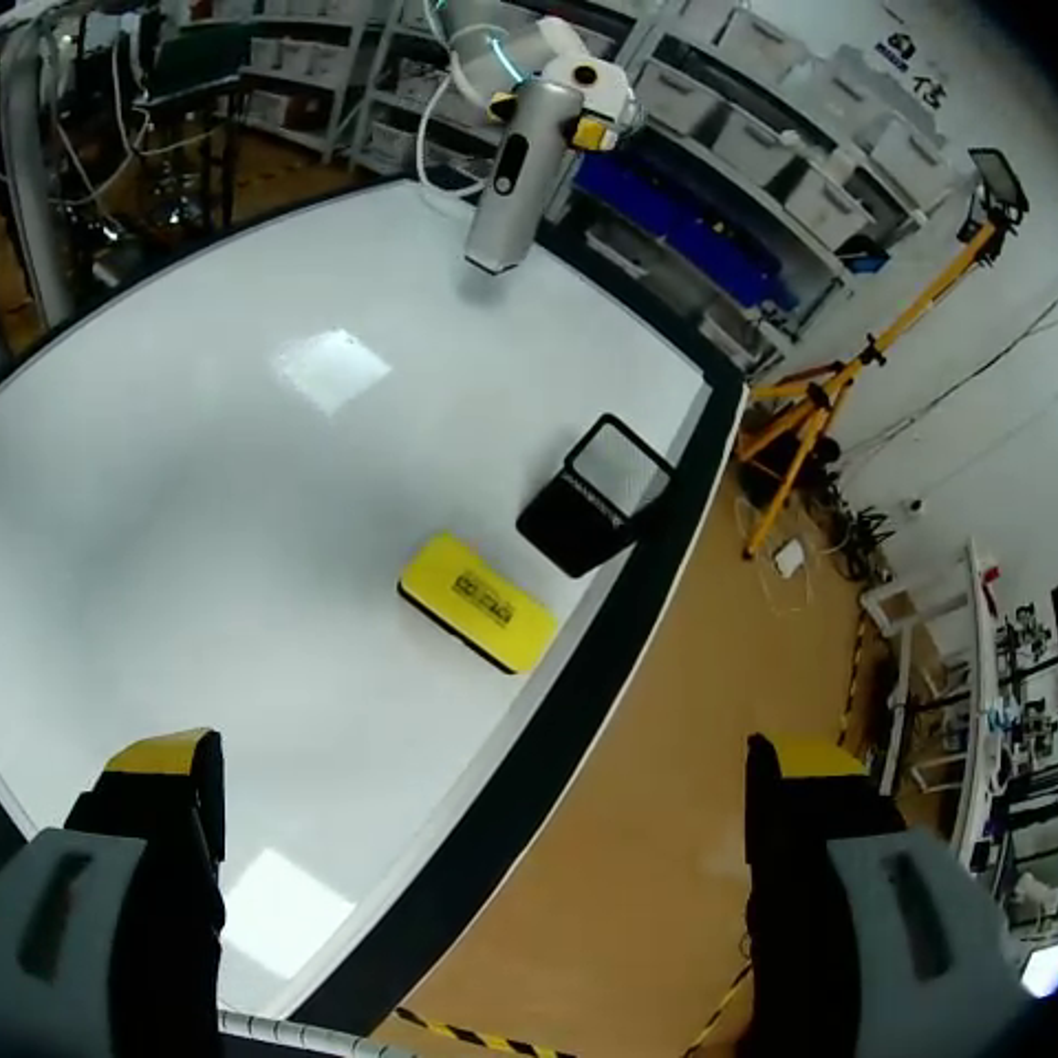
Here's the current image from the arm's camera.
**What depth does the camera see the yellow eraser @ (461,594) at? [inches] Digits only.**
12

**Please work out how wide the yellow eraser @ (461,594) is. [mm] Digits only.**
52

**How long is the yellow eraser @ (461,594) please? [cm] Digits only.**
11

